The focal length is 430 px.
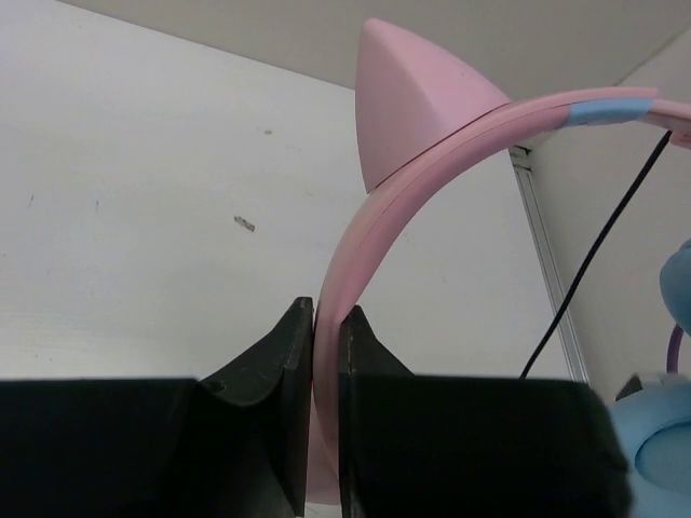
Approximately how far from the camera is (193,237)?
1.746 ft

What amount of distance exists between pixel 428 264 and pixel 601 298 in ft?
1.189

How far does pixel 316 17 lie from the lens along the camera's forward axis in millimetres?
639

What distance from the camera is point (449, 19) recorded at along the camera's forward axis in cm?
65.7

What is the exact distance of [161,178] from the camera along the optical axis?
0.545 m

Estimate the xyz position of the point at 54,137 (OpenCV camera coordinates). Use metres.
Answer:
(-0.352, -0.152, 0.507)

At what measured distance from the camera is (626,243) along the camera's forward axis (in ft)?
2.456

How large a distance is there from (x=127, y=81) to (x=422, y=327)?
54.2 cm

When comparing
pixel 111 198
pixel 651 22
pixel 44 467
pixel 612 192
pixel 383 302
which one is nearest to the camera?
pixel 44 467

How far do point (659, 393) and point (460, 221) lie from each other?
57.0 centimetres

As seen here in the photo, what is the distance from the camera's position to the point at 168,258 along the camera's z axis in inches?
19.99

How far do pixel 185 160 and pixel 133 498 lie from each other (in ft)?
1.960

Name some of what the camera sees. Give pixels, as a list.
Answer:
- pink band [432,162]

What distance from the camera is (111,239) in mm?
489

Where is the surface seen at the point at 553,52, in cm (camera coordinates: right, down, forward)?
(35.9, -36.4, 72.6)

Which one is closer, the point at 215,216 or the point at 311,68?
the point at 215,216

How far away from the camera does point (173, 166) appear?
1.834 ft

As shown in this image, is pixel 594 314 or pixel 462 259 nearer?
pixel 462 259
